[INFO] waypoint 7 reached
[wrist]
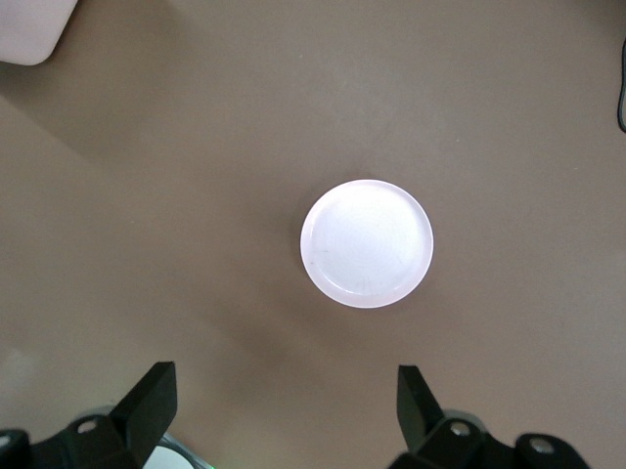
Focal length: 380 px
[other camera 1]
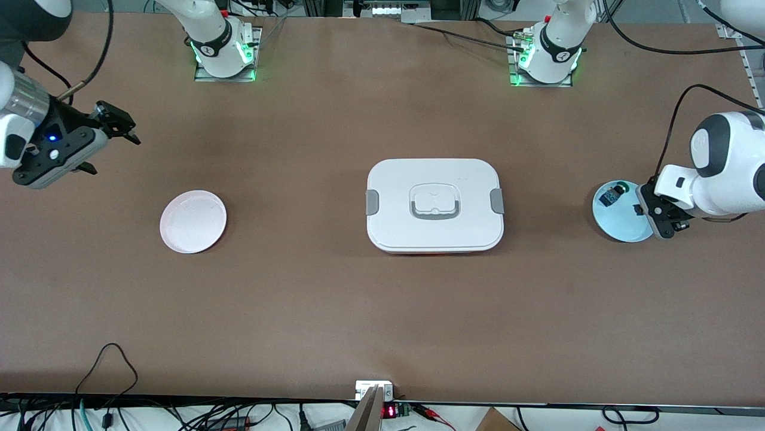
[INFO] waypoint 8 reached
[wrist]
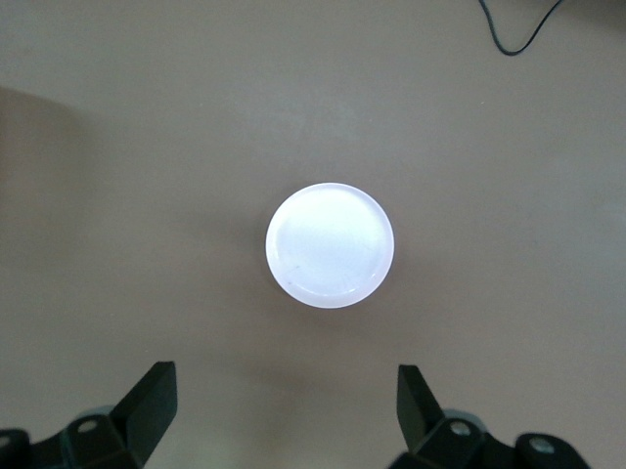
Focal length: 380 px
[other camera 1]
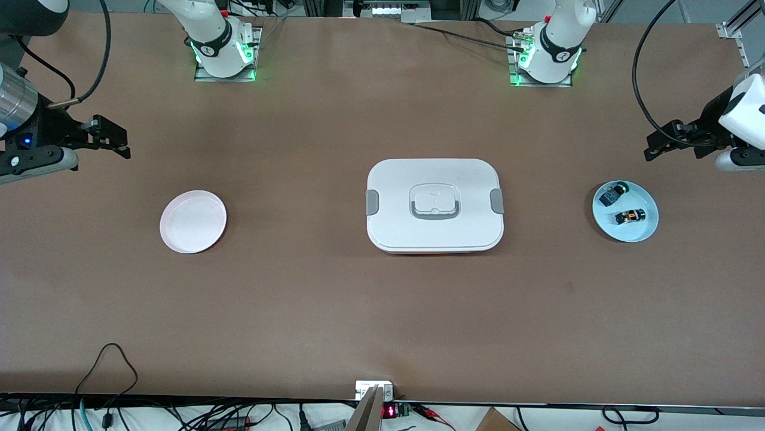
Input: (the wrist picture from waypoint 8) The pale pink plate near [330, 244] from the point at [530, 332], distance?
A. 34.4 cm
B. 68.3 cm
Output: A
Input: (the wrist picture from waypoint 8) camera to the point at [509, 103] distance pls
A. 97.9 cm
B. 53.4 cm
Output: B
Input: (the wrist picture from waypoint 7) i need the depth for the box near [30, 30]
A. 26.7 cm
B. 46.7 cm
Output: B
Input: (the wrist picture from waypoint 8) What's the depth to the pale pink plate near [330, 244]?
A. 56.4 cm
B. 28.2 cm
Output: A
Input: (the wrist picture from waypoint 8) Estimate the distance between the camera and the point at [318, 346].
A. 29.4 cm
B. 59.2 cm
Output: B
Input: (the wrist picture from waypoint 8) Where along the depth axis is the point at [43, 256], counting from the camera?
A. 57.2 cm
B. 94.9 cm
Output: A
